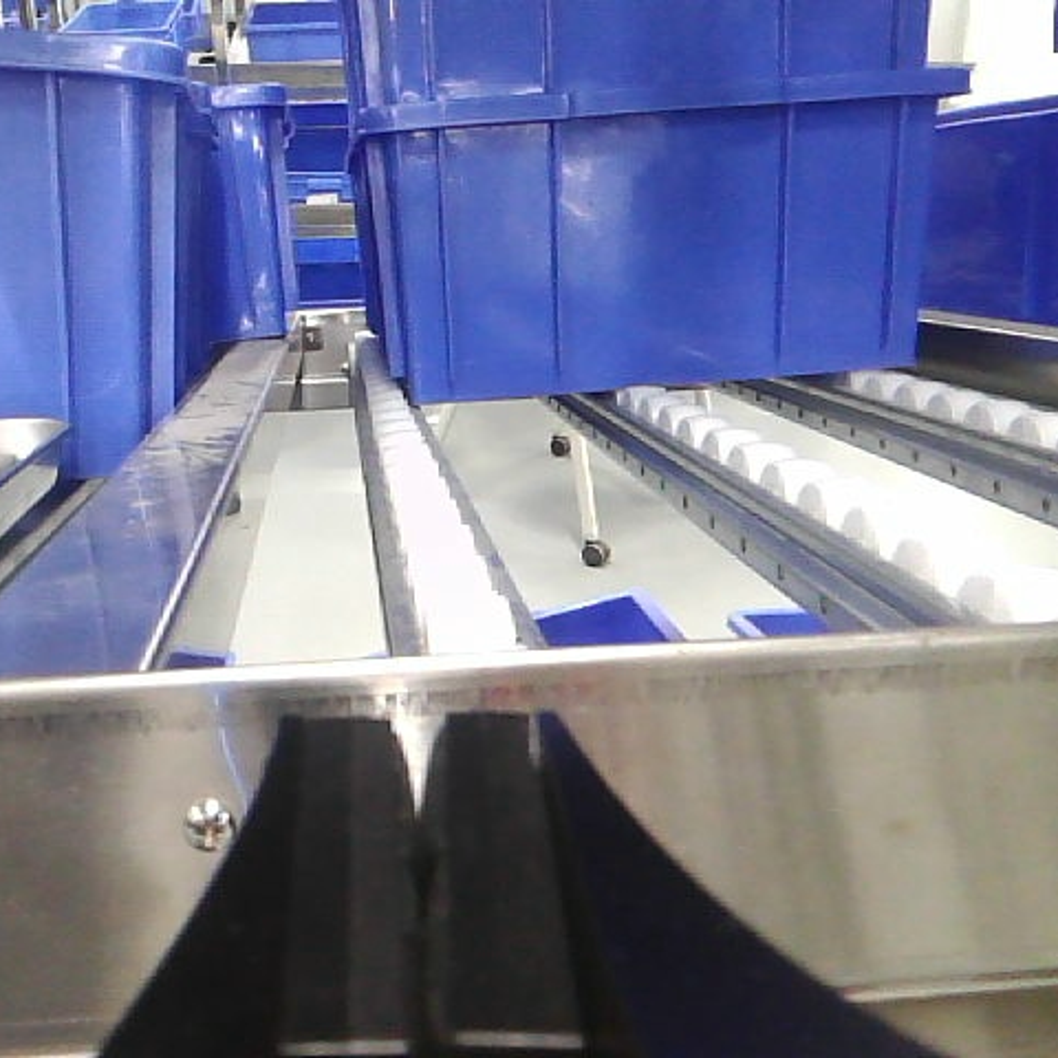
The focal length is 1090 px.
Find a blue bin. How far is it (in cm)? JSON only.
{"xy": [671, 197], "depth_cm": 64.8}
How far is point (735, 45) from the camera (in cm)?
63.4
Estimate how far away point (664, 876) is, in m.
0.084
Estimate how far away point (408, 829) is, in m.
0.093
